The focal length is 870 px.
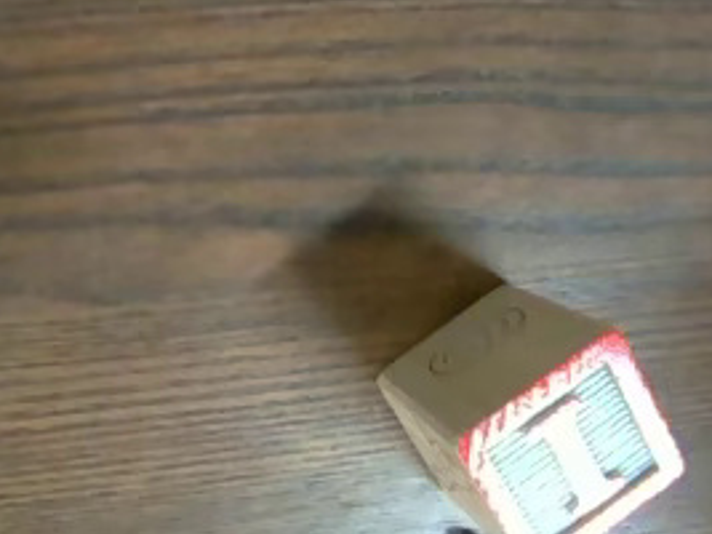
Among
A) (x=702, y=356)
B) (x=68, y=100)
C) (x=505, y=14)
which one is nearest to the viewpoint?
(x=68, y=100)

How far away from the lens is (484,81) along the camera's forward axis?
152 millimetres

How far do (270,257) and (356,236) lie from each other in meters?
0.015

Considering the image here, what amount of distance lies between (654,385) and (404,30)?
0.280 feet

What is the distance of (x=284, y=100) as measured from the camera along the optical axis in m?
0.140

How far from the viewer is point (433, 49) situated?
148mm

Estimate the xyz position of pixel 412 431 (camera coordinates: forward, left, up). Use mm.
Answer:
(153, -9, -28)

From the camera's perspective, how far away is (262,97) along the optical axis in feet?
0.456

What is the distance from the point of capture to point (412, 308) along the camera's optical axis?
0.155 m

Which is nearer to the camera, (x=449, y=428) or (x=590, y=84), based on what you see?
(x=449, y=428)

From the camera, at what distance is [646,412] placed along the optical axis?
0.139m

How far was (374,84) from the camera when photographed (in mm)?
145

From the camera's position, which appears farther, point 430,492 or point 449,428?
point 430,492

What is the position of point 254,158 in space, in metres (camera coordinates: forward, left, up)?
(0.140, 0.017, 0.017)

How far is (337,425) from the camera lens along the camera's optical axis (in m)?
0.155

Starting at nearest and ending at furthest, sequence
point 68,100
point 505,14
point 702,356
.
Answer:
point 68,100 → point 505,14 → point 702,356

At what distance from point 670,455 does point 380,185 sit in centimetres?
6.2

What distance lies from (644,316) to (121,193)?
3.98 inches

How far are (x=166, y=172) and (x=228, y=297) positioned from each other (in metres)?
0.023

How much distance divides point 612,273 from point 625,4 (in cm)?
4.8

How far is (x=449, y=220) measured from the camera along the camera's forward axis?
155 mm

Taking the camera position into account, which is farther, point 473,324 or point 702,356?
point 702,356

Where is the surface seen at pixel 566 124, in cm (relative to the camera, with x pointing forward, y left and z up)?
(15.9, -3.6, 2.5)
